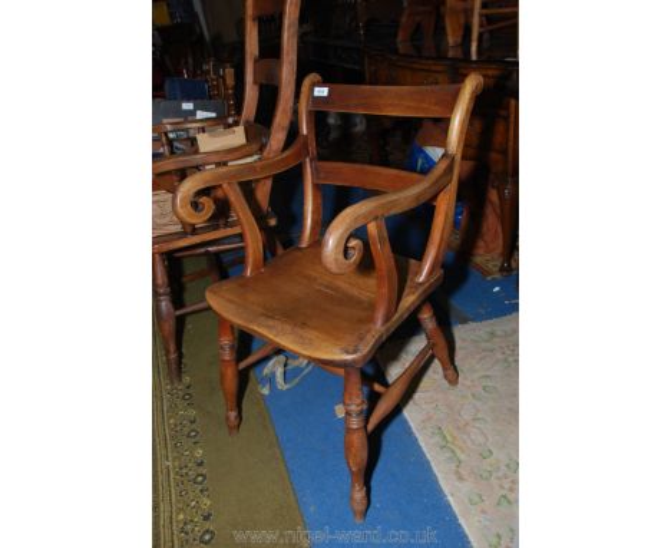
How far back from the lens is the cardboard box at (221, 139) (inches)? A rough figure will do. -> 99 inches.
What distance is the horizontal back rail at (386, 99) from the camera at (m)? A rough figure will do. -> 2.04 meters.
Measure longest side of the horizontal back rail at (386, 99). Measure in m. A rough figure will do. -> 0.39 meters.
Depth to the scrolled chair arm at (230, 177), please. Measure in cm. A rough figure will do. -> 204 centimeters.
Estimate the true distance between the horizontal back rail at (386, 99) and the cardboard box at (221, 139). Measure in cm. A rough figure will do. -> 70 centimeters.
